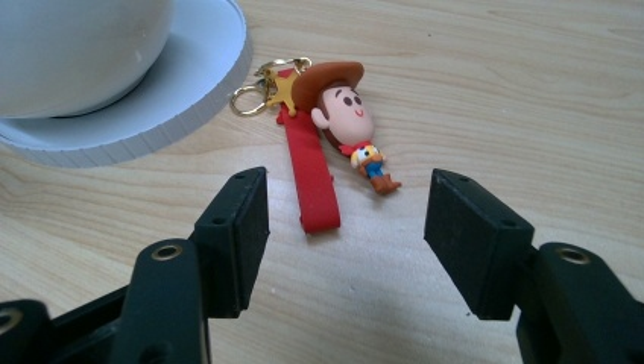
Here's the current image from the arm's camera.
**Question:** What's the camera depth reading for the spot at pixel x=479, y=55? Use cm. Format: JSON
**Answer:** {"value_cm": 21}

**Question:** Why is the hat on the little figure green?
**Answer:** The hat on the little figure is brown, not green.

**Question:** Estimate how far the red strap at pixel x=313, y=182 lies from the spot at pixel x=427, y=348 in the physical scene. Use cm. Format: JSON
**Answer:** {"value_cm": 8}

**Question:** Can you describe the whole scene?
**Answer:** A light wood-grain surface holds a small cowboy figure keychain with a red strap and gold-coloured metal fittings. At the upper left, part of a smooth white rounded object sits on a pale blue round base with a ridged edge. Two black gripper fingers reach in from the bottom of the view, one on each side.

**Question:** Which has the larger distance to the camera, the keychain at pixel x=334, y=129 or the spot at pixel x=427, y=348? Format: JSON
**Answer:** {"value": "keychain at pixel x=334, y=129"}

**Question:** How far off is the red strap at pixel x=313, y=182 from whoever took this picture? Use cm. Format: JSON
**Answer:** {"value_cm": 15}

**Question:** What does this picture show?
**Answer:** A cowboy figure keychain with a red strap lies on a light wooden surface between two black gripper fingers, near a white rounded object on a pale blue base.

